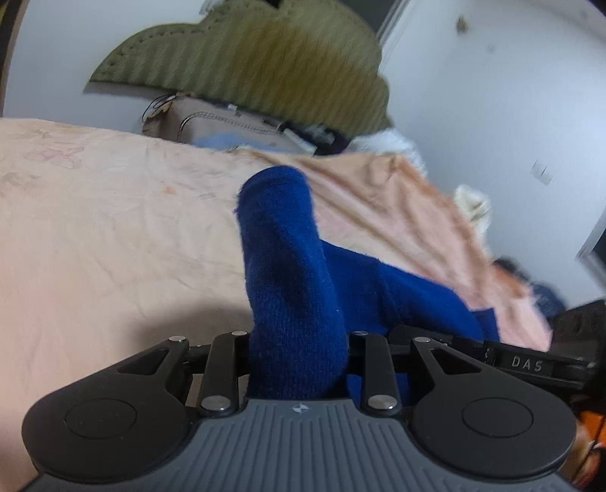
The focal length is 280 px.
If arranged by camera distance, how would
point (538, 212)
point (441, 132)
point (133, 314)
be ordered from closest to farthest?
point (133, 314) < point (538, 212) < point (441, 132)

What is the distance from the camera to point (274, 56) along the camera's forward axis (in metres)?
1.15

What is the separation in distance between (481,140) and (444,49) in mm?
848

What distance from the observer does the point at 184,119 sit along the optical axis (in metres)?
0.85

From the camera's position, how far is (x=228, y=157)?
0.56 m

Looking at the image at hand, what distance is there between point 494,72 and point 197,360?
2.50 meters

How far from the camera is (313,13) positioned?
106.0 cm

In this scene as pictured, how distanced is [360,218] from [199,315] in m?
0.39

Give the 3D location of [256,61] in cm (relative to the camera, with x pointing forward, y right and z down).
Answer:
(113.2, -20.7, -91.5)

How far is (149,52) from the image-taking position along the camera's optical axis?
833 mm

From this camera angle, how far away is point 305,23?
1084mm

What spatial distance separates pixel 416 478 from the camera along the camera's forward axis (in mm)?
37

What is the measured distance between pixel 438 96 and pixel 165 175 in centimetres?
225.1

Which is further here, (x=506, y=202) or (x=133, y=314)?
(x=506, y=202)

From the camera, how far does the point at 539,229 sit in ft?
4.55

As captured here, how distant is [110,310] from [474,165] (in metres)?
2.19

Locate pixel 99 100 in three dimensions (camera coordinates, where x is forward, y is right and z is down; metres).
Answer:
(0.854, -0.858, -0.649)

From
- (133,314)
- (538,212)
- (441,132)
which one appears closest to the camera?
(133,314)

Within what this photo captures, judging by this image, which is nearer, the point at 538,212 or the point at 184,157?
the point at 184,157

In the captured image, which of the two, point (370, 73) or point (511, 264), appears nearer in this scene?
point (511, 264)

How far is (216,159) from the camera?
0.52m

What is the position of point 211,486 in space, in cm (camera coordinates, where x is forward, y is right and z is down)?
(3.6, -1.6, 4.2)

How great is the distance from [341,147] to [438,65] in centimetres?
160.4
